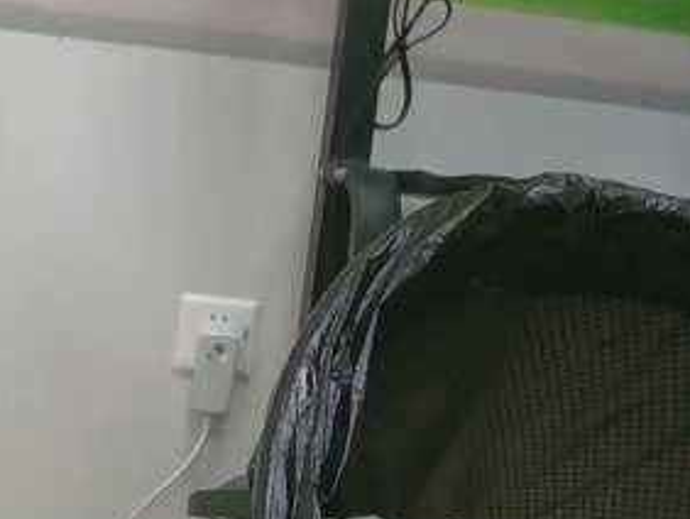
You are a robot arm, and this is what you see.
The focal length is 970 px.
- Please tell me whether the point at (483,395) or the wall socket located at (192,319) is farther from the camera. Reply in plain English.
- The wall socket located at (192,319) is more distant.
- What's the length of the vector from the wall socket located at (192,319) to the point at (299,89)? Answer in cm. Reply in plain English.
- Close to 27.3 cm.
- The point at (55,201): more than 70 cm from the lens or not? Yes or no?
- yes
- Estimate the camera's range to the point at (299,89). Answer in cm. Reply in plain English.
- Approximately 104.0 cm.
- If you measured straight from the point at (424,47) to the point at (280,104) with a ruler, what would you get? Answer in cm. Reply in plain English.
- I get 16.9 cm.
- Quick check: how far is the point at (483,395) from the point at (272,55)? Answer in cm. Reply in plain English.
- Somewhere around 79.5 cm.
